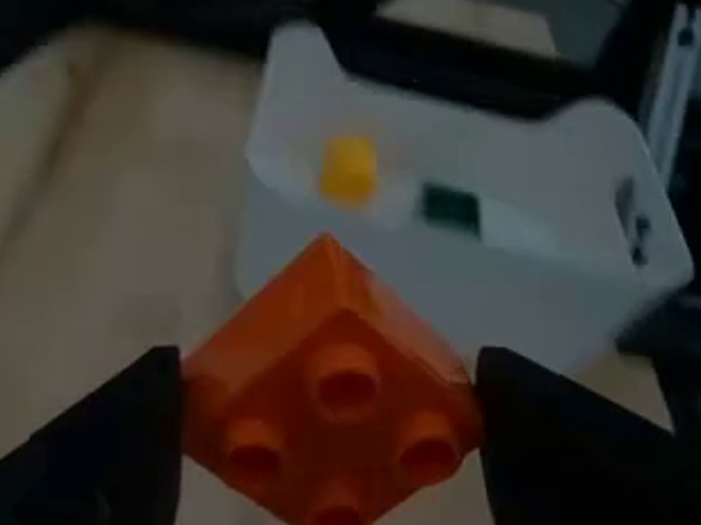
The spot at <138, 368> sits 4 inches from the camera.
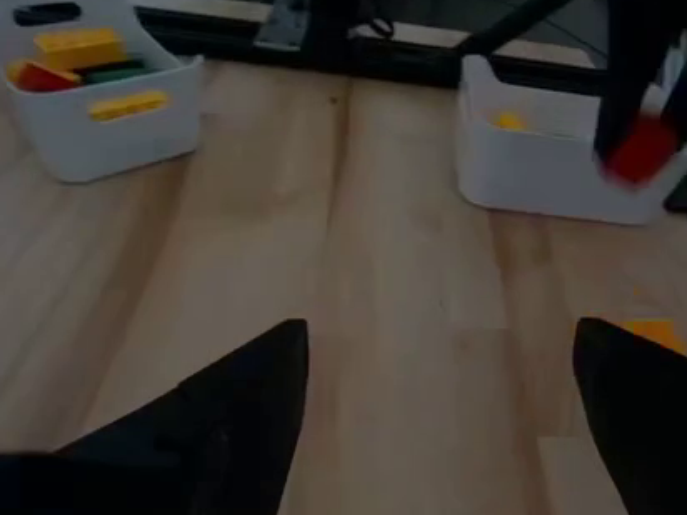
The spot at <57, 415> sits 12 inches from the camera.
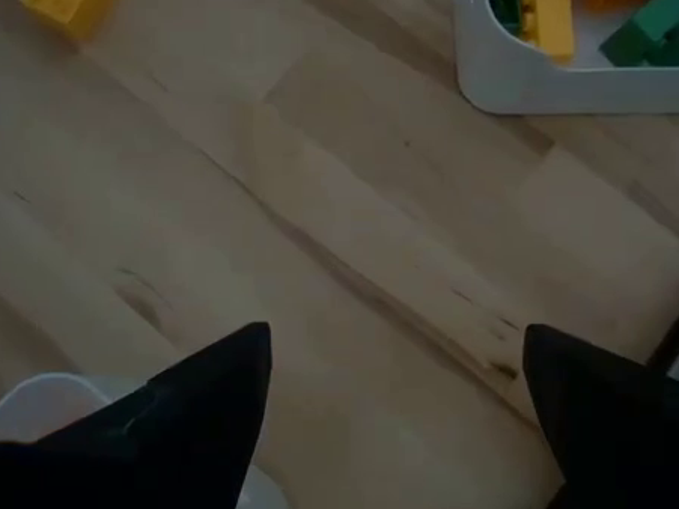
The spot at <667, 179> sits 11 inches from the camera.
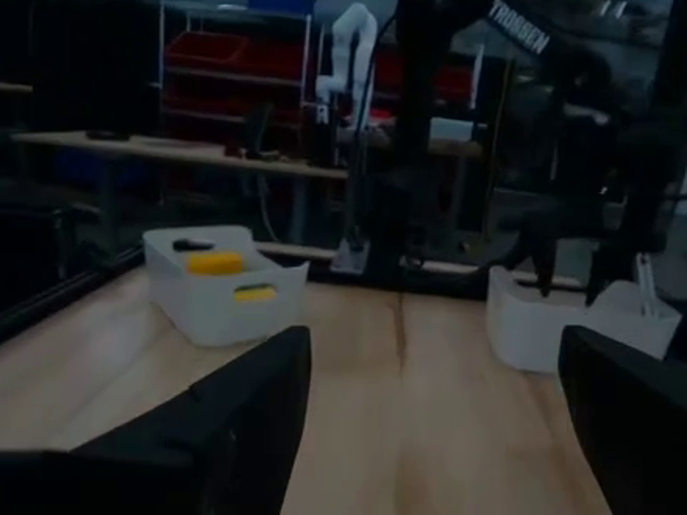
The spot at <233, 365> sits 3 inches from the camera.
